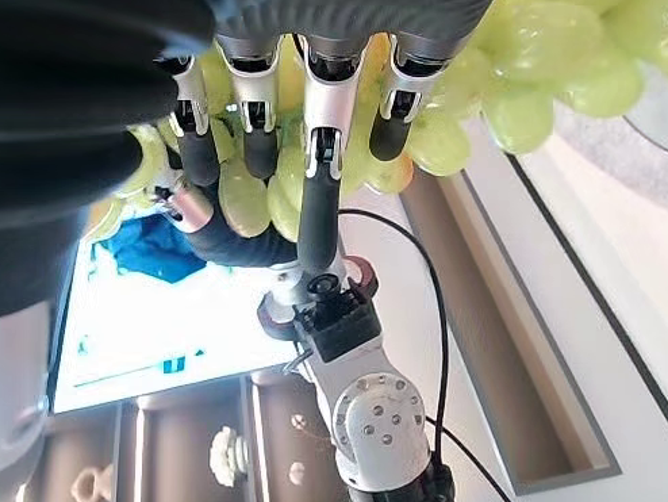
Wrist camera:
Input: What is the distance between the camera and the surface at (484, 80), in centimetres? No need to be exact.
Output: I'd estimate 16 centimetres.
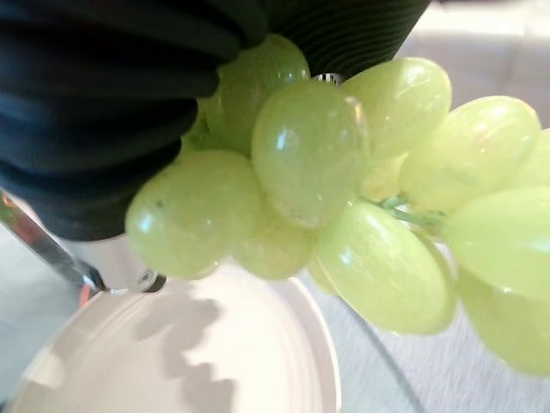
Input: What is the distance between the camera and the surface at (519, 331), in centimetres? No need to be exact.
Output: I'd estimate 6 centimetres.
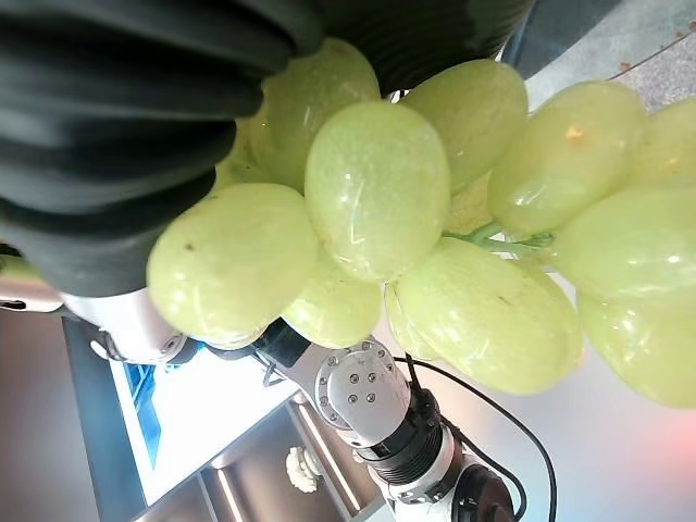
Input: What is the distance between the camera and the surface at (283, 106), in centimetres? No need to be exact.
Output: I'd estimate 7 centimetres.
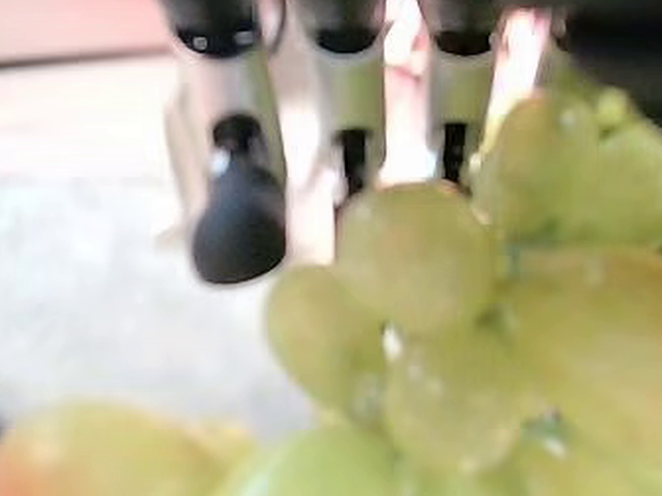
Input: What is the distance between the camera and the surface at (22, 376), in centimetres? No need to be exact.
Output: I'd estimate 29 centimetres.
